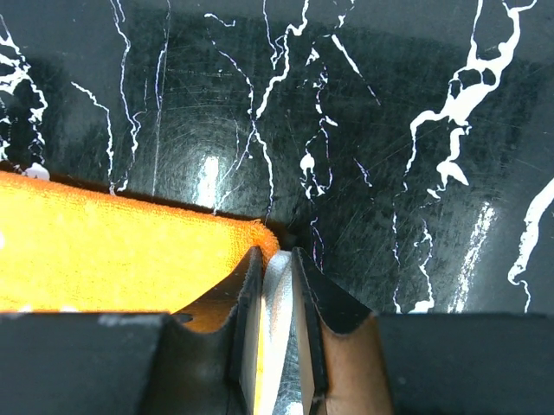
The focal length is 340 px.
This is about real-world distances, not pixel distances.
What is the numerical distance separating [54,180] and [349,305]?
0.157 meters

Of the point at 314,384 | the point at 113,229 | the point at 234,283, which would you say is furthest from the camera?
the point at 113,229

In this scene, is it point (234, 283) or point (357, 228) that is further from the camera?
point (357, 228)

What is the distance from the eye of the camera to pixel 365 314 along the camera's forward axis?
3.03 inches

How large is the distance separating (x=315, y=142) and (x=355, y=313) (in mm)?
82

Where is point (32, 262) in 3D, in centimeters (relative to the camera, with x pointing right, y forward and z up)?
(-12.2, 16.5, -2.5)

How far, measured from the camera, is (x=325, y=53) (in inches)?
5.18

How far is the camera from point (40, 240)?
0.161 m

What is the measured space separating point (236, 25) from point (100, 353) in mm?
135

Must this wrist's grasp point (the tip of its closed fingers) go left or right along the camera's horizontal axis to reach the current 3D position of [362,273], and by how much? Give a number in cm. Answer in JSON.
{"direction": "right", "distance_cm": 3.8}

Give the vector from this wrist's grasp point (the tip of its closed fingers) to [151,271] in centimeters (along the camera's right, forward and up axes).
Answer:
(-5.8, 0.8, -0.8)

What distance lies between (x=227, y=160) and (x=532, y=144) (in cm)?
12.0

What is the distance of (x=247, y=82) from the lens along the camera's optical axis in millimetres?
139

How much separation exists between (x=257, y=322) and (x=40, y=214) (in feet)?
0.374

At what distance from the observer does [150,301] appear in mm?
162

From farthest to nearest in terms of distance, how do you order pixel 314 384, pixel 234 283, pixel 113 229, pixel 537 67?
pixel 113 229 > pixel 537 67 > pixel 234 283 > pixel 314 384

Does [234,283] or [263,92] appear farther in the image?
[263,92]

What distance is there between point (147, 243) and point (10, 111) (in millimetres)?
94

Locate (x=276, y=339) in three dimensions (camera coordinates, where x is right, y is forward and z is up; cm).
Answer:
(-0.2, 15.1, -5.7)

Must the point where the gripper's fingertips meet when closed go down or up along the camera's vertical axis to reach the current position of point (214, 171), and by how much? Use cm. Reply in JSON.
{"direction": "up", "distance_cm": 3.7}

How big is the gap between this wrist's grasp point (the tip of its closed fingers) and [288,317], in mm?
29

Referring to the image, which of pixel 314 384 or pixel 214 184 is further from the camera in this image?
pixel 214 184

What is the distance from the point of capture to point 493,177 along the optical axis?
0.131 meters

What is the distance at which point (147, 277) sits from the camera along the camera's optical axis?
0.158 meters

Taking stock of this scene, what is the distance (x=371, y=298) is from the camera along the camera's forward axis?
0.151 meters

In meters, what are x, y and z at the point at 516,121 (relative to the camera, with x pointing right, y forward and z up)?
(0.088, 0.125, 0.034)

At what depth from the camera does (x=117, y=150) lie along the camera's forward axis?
15.6 centimetres
